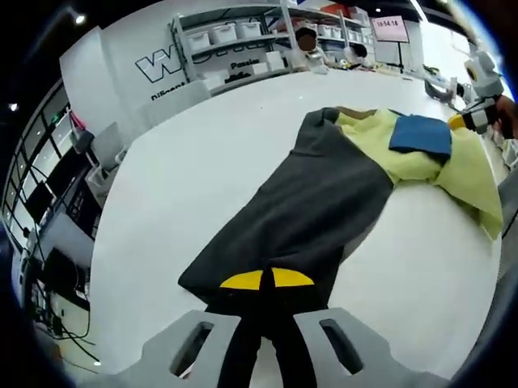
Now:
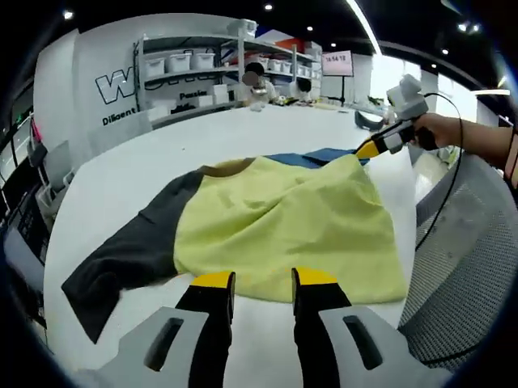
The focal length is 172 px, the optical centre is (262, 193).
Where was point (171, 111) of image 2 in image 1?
[226, 81]
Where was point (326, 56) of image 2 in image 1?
[377, 20]
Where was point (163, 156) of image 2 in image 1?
[237, 117]
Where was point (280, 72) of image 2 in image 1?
[331, 37]
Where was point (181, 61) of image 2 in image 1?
[226, 31]
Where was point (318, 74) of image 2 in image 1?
[370, 40]
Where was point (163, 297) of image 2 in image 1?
hidden
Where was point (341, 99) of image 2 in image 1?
[400, 66]
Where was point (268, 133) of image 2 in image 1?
[349, 94]
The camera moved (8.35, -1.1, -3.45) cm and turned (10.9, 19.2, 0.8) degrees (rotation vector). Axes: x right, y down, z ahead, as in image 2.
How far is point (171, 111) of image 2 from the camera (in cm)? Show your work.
In image 1: (226, 81)
Lens distortion: too large to triangulate
Depth ≈ 181.7 cm
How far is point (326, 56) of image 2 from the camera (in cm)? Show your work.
In image 1: (377, 20)
Lens distortion: too large to triangulate
Depth ≈ 168.7 cm
